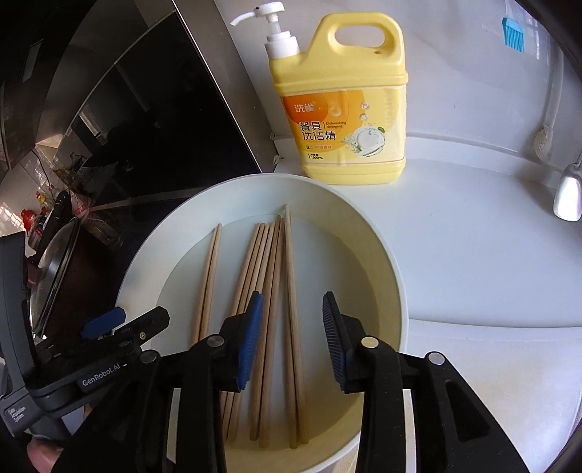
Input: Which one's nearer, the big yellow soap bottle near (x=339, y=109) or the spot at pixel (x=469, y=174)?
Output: The big yellow soap bottle near (x=339, y=109).
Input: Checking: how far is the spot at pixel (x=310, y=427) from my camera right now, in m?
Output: 0.142 m.
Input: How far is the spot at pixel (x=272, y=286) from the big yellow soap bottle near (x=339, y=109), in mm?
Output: 190 mm.
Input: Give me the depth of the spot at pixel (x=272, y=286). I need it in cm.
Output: 21.5 cm.
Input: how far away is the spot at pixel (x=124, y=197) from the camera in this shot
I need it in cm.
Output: 48.5 cm.
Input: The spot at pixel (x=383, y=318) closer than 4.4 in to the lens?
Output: No.
